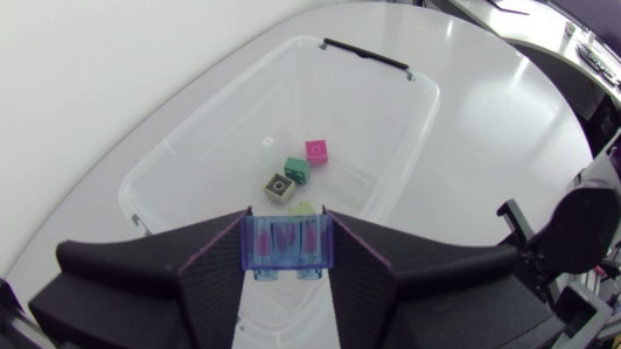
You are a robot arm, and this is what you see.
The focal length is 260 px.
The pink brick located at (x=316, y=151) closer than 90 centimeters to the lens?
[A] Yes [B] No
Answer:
[A] Yes
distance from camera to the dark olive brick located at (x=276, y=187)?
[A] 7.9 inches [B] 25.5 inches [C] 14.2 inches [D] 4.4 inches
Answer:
[C] 14.2 inches
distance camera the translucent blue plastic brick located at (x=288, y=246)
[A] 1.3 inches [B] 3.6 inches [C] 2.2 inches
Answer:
[B] 3.6 inches
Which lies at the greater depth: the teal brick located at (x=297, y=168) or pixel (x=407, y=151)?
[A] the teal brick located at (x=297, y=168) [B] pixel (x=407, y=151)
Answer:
[A] the teal brick located at (x=297, y=168)
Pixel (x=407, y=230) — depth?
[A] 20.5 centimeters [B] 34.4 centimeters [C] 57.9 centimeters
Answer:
[B] 34.4 centimeters
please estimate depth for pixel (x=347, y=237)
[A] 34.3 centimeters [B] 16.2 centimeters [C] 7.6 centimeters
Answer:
[C] 7.6 centimeters
